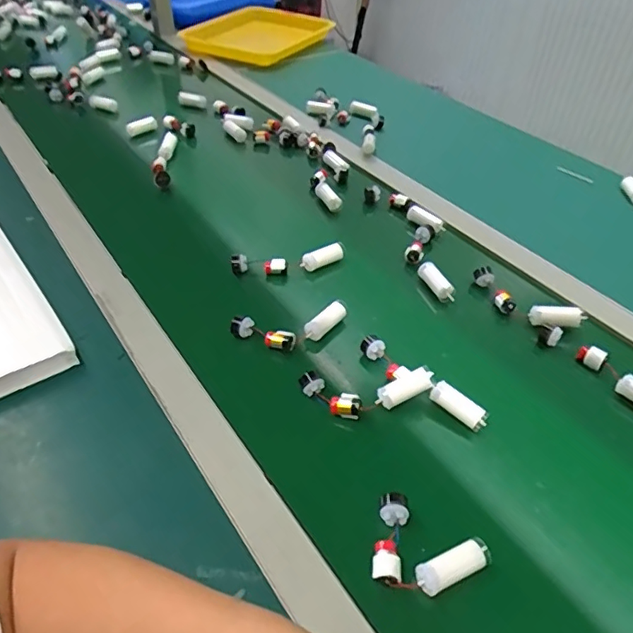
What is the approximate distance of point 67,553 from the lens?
309 millimetres

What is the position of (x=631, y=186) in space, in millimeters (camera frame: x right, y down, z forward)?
(457, -189, 786)

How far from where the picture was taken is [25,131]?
3.749 ft

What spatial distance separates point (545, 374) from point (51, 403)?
0.480 m

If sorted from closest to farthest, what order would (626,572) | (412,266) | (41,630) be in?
(41,630) < (626,572) < (412,266)

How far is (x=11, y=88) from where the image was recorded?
1.066 meters

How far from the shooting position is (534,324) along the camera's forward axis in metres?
0.589

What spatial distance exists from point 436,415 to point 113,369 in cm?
31.3

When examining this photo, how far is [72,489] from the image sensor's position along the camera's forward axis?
1.449 ft

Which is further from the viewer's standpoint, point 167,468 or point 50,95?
point 50,95

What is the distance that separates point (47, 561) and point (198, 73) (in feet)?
3.540

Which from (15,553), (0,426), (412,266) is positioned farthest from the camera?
(412,266)

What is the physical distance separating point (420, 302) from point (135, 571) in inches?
17.08

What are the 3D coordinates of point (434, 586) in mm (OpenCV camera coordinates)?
(83, 190, 381)

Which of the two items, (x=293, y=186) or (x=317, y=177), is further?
(x=293, y=186)

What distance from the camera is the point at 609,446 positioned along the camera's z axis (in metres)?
0.487

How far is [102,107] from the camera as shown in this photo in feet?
3.367

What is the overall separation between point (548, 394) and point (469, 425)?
0.101 meters

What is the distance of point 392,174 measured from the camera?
79.5 cm

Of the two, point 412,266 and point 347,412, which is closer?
point 347,412

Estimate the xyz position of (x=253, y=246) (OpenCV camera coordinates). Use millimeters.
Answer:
(-125, -139, 1079)

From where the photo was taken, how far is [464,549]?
1.302 ft

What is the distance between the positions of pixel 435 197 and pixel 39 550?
62.7cm
